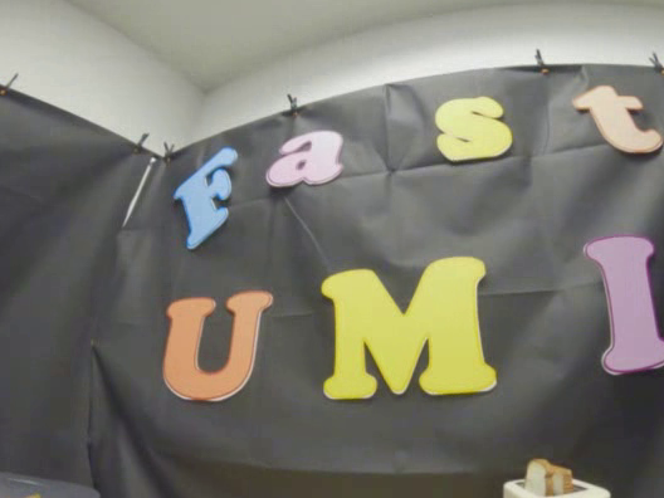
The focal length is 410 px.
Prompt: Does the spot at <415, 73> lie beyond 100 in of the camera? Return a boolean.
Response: False

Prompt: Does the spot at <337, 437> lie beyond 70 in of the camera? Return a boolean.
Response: False

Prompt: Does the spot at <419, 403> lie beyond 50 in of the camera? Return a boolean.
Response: False

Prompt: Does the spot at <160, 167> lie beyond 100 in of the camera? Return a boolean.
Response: False

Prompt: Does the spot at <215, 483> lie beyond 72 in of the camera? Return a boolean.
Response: False

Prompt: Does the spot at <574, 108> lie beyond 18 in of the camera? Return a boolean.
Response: True

